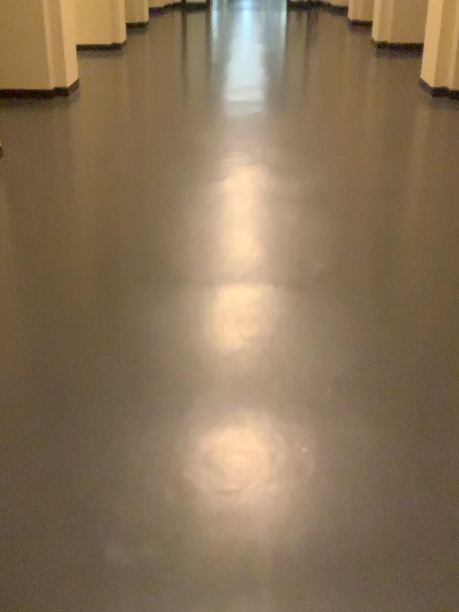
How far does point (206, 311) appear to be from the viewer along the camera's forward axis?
310 centimetres

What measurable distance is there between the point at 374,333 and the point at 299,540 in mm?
1158

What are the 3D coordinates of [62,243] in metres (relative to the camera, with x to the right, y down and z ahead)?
(-0.84, -0.31, 3.75)

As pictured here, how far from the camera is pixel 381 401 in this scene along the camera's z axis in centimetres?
253

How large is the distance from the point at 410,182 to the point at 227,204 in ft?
3.87

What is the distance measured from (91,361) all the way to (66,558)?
943 millimetres

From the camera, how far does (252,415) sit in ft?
8.06

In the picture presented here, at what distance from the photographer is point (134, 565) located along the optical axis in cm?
188

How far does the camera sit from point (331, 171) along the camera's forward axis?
189 inches

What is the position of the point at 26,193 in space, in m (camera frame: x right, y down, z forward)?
(-1.21, -0.67, 4.44)

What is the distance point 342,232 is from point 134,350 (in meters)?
1.52

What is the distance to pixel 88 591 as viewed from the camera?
181cm

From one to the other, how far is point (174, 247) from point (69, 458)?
1.66 meters

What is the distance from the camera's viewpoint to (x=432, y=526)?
2.03m

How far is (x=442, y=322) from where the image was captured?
3027 mm

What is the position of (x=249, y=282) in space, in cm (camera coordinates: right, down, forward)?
(9, -10, 335)

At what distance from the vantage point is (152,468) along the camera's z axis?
221 cm
